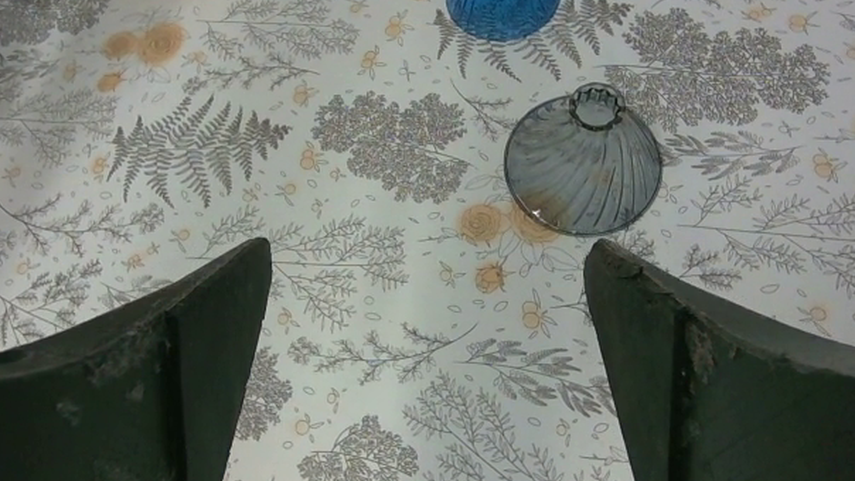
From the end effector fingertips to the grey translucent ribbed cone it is 8.9 inches.
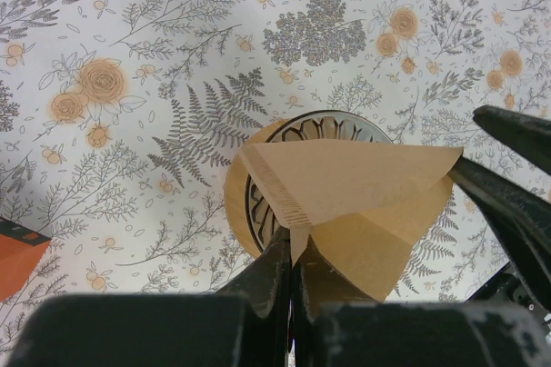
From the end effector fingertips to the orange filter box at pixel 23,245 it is 10.6 inches.
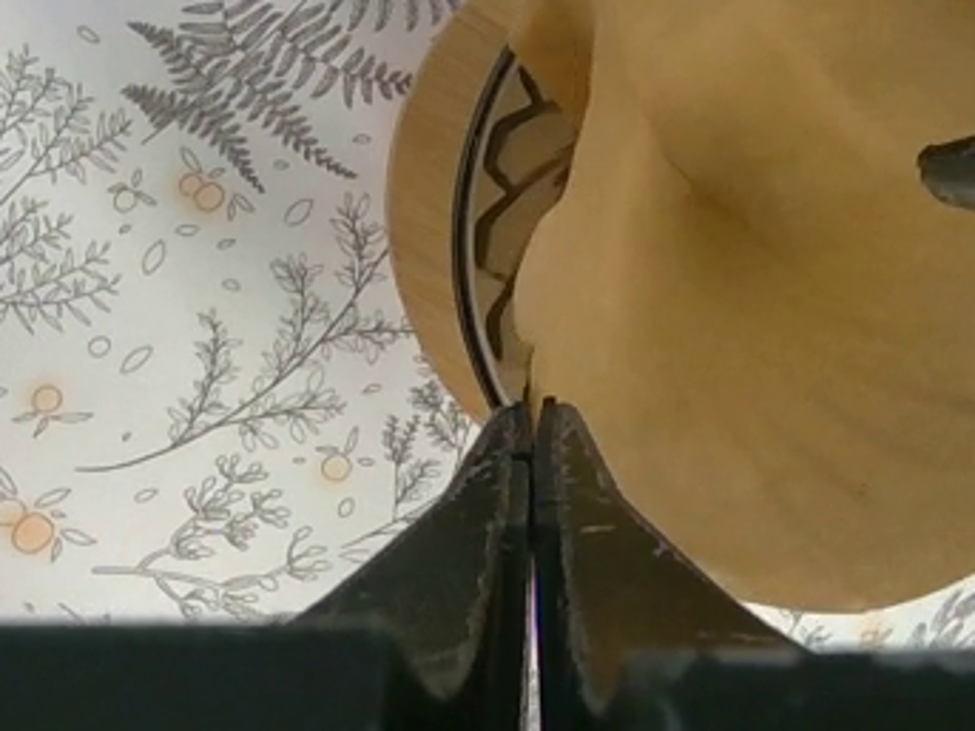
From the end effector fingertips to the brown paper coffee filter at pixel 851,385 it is 2.5 inches.
